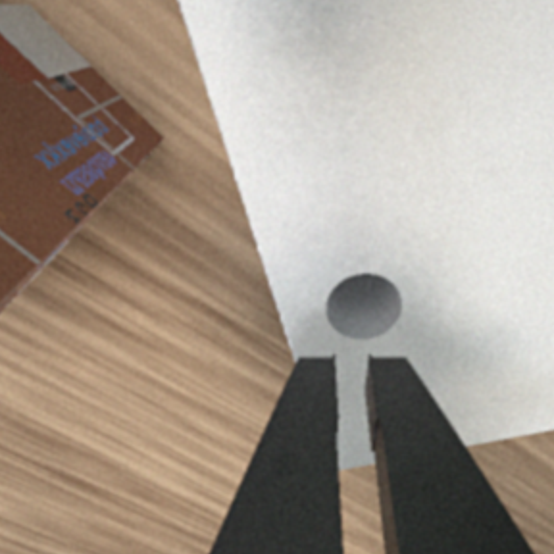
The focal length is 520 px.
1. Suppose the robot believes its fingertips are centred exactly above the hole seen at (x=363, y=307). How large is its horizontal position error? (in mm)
6
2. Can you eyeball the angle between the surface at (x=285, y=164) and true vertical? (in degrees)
90
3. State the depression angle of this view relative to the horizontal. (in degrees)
64
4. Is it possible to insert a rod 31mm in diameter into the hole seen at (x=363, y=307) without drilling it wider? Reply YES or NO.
NO
